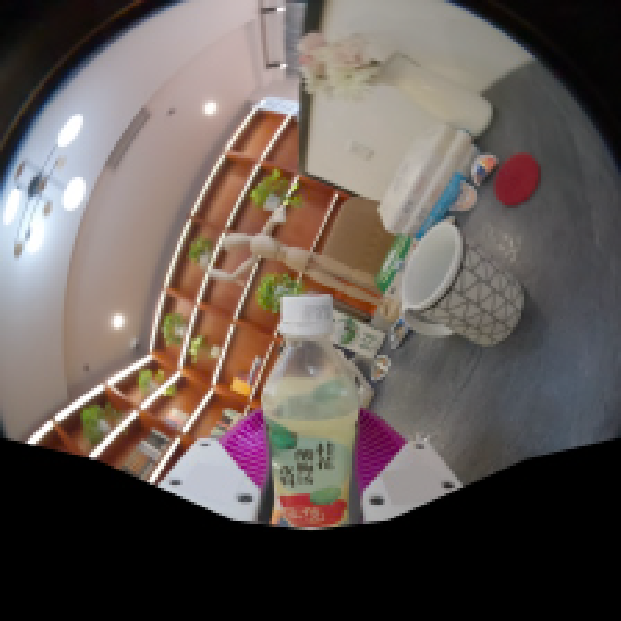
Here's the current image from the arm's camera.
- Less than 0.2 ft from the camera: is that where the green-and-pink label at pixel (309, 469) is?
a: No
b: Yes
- a
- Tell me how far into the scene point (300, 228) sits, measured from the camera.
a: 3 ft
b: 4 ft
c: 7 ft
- c
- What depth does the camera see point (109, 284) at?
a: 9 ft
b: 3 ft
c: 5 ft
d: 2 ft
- c
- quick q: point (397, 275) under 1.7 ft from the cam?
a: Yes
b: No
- a
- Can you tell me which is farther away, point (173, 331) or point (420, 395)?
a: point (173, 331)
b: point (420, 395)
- a
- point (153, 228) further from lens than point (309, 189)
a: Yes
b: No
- b
